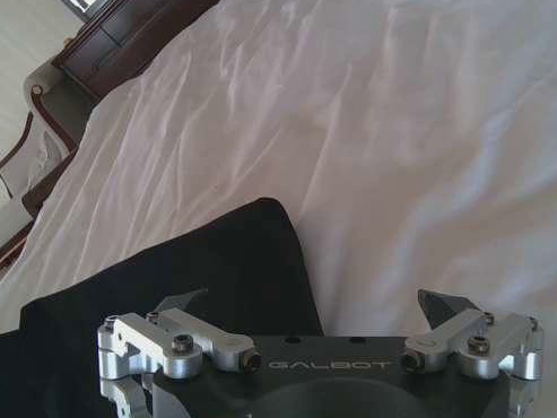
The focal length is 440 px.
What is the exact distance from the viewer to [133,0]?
274.1 cm

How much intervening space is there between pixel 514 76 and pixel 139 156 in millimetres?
620

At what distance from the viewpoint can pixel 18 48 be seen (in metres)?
3.226

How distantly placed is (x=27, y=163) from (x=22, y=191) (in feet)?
0.783

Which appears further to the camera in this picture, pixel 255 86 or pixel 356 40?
pixel 255 86

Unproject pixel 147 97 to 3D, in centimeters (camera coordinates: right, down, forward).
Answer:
(-32.5, -27.7, 110.5)

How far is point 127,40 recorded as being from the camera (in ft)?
9.361

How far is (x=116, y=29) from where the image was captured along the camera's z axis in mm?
2814

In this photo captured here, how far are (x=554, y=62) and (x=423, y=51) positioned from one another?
0.140 metres

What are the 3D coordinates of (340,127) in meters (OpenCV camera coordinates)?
(0.058, -0.076, 0.408)

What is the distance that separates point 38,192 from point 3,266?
2695 millimetres

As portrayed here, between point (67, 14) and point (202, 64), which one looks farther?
point (67, 14)

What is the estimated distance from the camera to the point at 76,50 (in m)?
2.845

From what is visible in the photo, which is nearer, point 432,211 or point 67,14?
point 432,211

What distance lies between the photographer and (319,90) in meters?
0.485

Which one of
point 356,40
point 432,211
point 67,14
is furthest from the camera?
point 67,14

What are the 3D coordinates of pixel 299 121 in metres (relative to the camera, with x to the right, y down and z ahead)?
(0.023, -0.093, 0.467)

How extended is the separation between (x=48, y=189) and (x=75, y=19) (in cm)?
201.6

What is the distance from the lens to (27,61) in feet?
10.765

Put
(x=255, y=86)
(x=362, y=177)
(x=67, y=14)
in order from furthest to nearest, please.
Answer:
(x=67, y=14), (x=255, y=86), (x=362, y=177)

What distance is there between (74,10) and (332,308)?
3.483 m

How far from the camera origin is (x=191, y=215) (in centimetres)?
47.0

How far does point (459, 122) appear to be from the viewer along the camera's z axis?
0.310m
